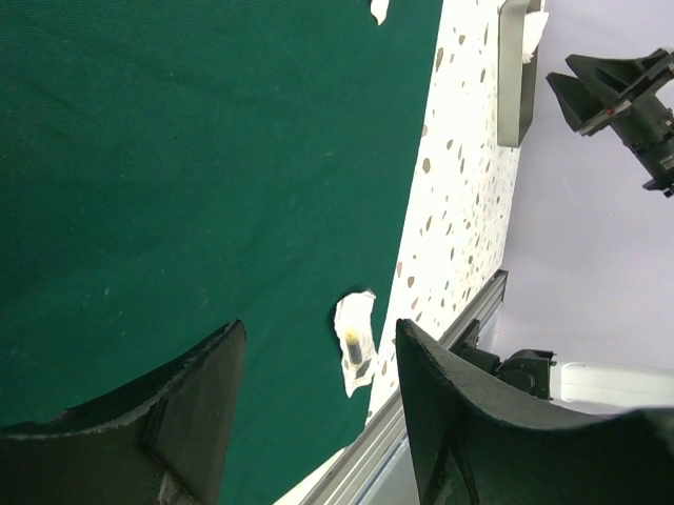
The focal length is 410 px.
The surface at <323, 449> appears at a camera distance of 0.37 meters.
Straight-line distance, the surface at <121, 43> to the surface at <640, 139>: 0.58 meters.
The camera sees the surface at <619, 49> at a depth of 0.66 meters.
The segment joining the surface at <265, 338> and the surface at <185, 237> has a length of 0.10 meters.
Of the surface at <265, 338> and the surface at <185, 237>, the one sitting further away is the surface at <265, 338>.
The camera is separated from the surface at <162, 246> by 0.19 meters.
